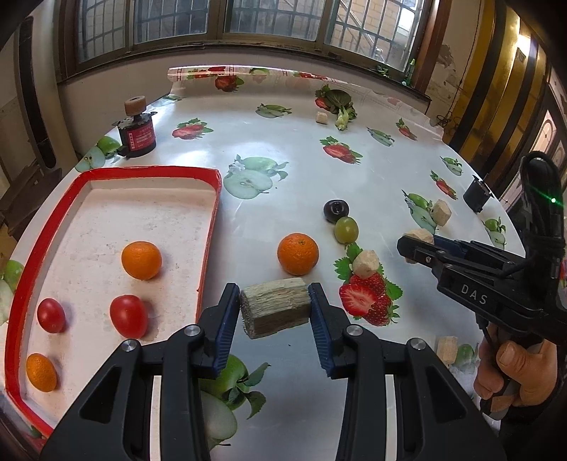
Query: Measuring horizontal pixel position from the image's left edge, is the red tomato seen at (128, 314) nearer to that edge than the orange seen at (298, 250)? Format: JSON
Result: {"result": "yes"}
Query: After rotating the photo 90 degrees clockwise, is the red tomato seen at (128, 314) higher or lower than the orange seen at (298, 250)? Format: JSON
Result: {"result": "higher"}
Query: If a depth image from this camera shows near things brighter, would the red fruit seen at (357, 298) appear brighter than the red tomato seen at (128, 314)? Format: JSON
Result: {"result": "no"}
